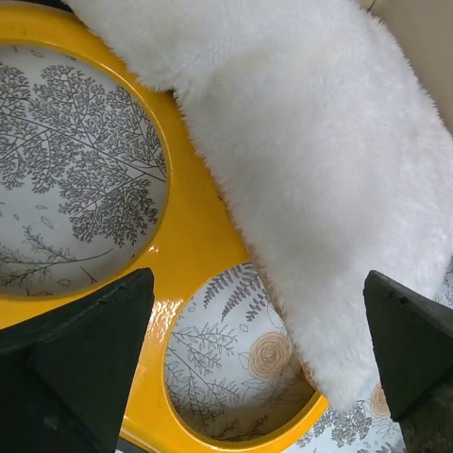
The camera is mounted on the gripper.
L/R of the yellow two-hole bowl stand at [193, 245] w.r.t. gripper ... Left.
fingers to the yellow two-hole bowl stand at [193, 245] forward along the tool axis ... 5.3 centimetres.
